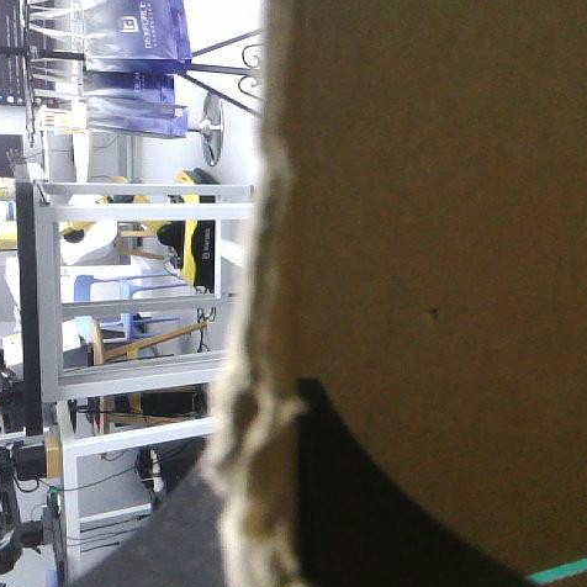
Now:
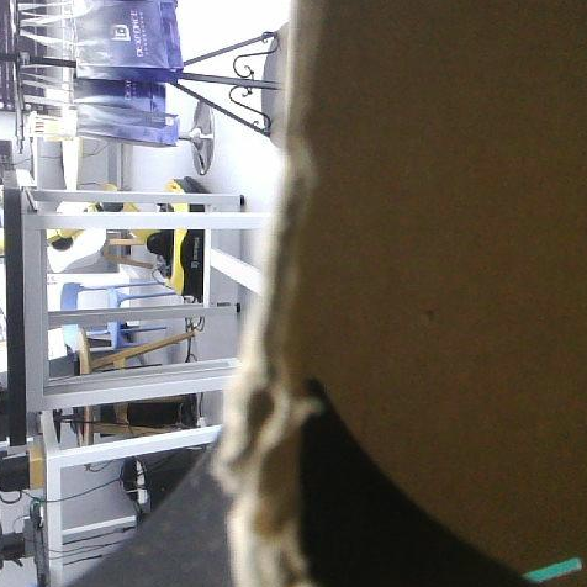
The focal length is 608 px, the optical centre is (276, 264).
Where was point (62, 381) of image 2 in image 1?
[76, 372]
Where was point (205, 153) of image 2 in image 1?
[214, 144]
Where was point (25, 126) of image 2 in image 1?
[35, 120]
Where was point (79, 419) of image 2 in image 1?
[94, 409]
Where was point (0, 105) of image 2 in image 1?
[11, 99]
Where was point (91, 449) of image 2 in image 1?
[107, 438]
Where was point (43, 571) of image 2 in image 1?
[62, 558]
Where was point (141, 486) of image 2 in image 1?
[156, 474]
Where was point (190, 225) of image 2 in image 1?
[200, 216]
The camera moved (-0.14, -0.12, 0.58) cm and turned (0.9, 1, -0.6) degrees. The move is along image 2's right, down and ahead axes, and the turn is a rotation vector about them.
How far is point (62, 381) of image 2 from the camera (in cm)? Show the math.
In image 1: (76, 372)
Lens distortion: small
Without the rotation = (76, 372) rotated by (-0.9, -1, 0.6) degrees = (62, 380)
Shift in y = 380 − 381 = -1 px, too small to triangulate
Estimated depth ≈ 224.1 cm
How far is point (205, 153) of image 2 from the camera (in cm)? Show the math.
In image 1: (214, 144)
Lens distortion: small
Without the rotation = (214, 144) rotated by (-0.9, -1, 0.6) degrees = (205, 153)
Shift in x = 205 − 205 = 0 px, too small to triangulate
Estimated depth ≈ 357.4 cm
